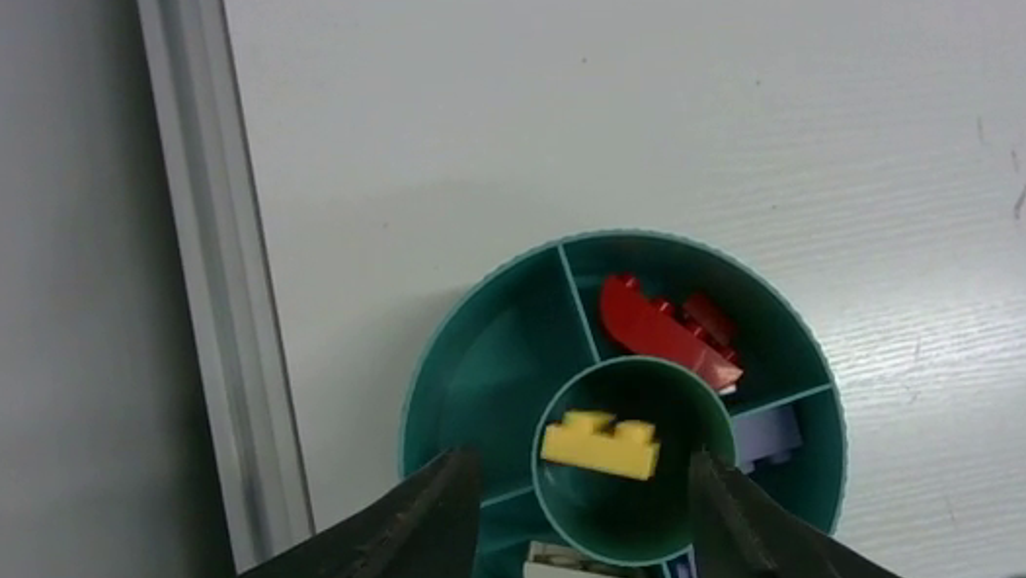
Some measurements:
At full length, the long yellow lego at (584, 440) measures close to 34 mm.
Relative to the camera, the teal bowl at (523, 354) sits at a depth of 320 mm.
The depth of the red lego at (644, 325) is 288 mm.
